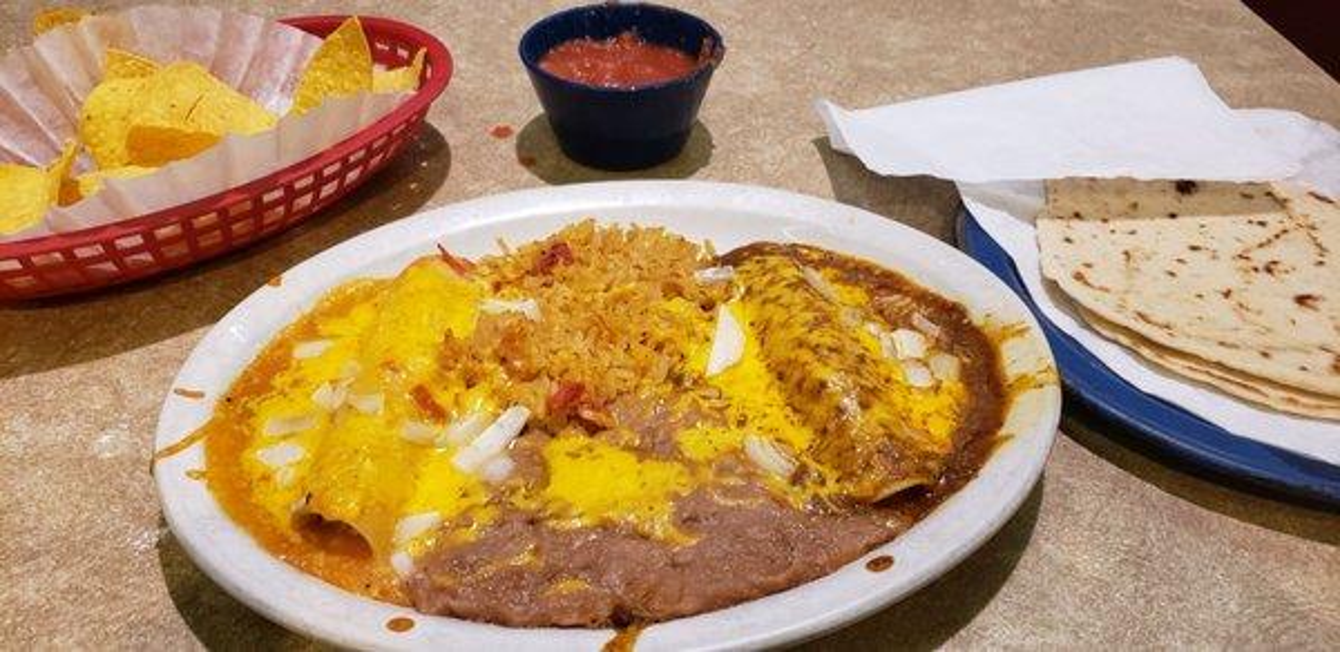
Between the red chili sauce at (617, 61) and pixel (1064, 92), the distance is 209 mm.
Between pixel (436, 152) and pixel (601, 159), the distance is 80 mm.
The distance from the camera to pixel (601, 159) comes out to 659 mm.
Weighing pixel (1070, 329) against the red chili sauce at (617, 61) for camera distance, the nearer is pixel (1070, 329).
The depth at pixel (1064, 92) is 671 mm.
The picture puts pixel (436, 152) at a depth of 675 mm.
